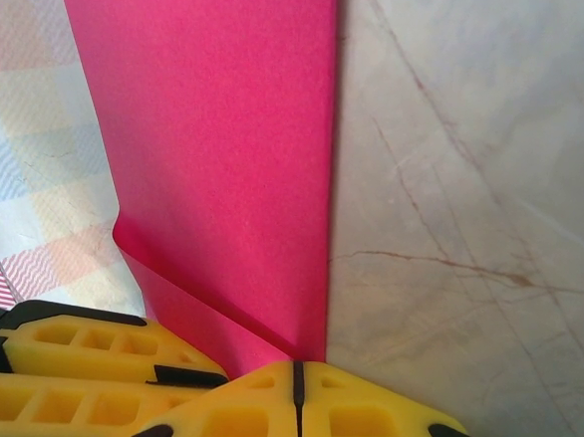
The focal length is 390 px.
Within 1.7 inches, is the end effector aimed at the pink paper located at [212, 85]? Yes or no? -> No.
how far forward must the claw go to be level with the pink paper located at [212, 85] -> Approx. 12 millimetres.
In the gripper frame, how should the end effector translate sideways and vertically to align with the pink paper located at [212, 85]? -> Left: 17 millimetres, then up: 65 millimetres.
